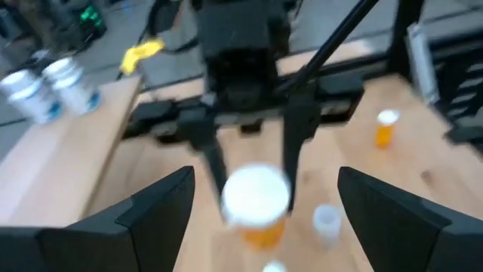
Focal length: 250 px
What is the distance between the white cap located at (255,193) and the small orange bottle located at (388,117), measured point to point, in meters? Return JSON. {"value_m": 0.311}
